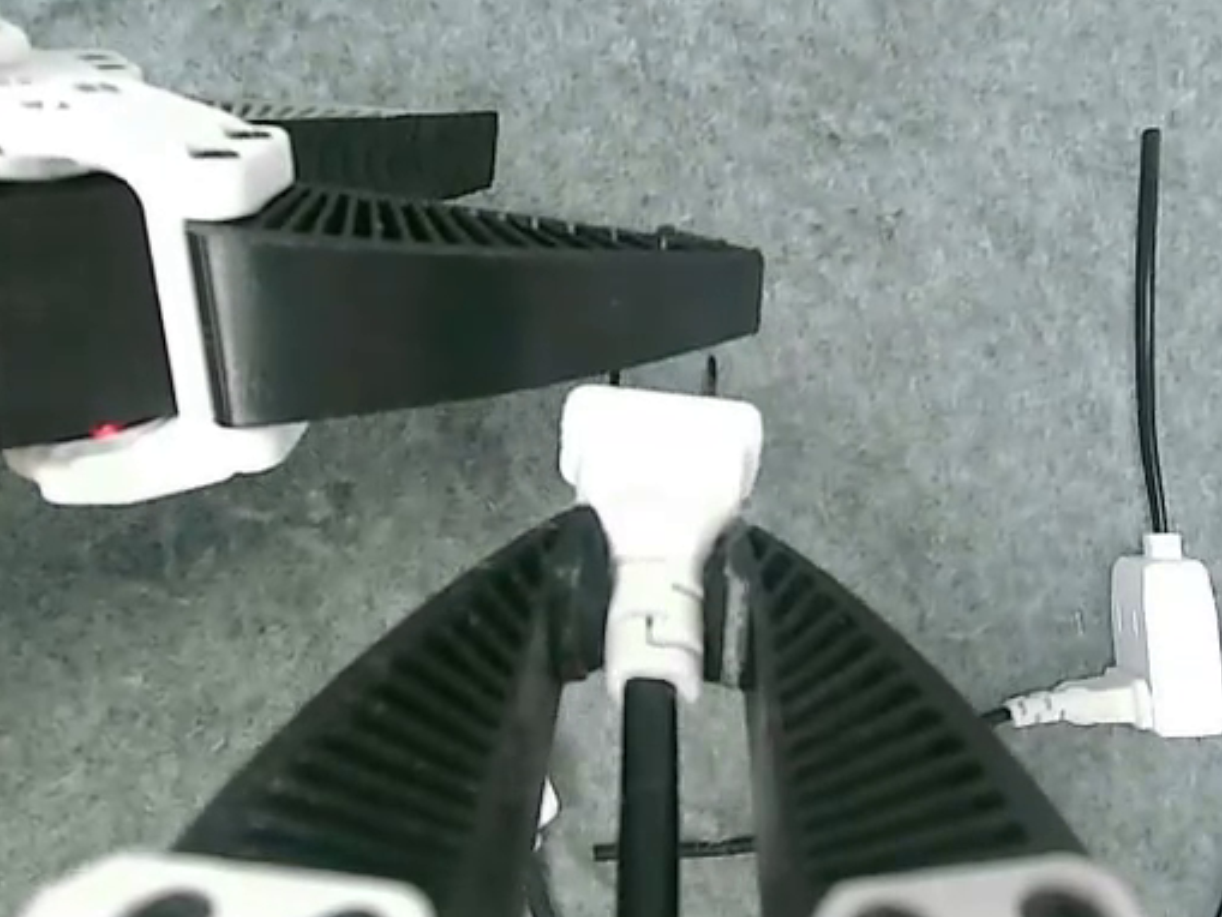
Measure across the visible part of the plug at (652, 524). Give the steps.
Real size ~ 3.5 cm
Endpoints: (636, 677), (666, 395)
Size in pixels = sqrt((666 - 636)**2 + (677 - 395)**2) = 284 px
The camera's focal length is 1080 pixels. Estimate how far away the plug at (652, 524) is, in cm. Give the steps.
Distance from the camera = focal length * real size / size in pixels = 1080 * 3.5 / 284 = 13.3 cm
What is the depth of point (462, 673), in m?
0.102
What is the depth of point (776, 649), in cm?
11.0
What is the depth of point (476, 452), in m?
0.277
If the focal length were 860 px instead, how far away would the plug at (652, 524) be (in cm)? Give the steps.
Distance from the camera = focal length * real size / size in pixels = 860 * 3.5 / 284 = 10.6 cm
